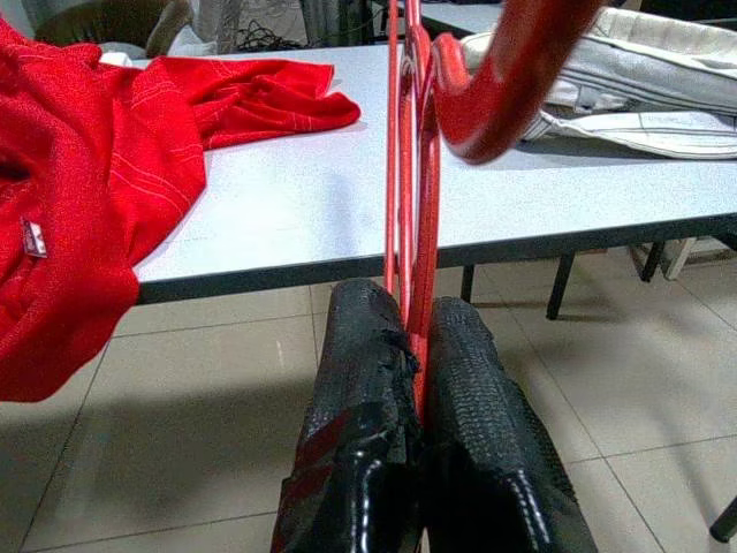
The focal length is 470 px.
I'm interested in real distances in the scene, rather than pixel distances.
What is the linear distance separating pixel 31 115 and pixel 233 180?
13.4 cm

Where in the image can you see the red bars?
[404,174]

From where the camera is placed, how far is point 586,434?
99.1 centimetres

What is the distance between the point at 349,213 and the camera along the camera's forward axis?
0.321 meters

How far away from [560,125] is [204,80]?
388mm

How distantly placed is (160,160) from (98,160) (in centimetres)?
4.5

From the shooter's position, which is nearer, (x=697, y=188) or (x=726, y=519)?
(x=697, y=188)

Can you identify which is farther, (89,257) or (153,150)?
(153,150)

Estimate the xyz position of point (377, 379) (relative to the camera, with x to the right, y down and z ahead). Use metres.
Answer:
(0.002, 0.013, 0.060)

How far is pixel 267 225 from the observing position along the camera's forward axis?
0.314 metres

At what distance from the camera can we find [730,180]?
0.349m

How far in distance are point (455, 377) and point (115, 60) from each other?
0.727m

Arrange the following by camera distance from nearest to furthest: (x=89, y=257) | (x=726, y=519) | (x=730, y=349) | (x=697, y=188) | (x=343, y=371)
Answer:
(x=343, y=371)
(x=89, y=257)
(x=697, y=188)
(x=726, y=519)
(x=730, y=349)

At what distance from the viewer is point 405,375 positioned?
6.4 centimetres

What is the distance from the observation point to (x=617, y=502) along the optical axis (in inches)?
34.77

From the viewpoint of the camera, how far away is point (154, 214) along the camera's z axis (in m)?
0.299

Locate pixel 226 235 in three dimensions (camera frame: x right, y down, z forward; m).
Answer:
(-0.090, -0.026, 0.304)

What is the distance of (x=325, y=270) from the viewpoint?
11.02 inches
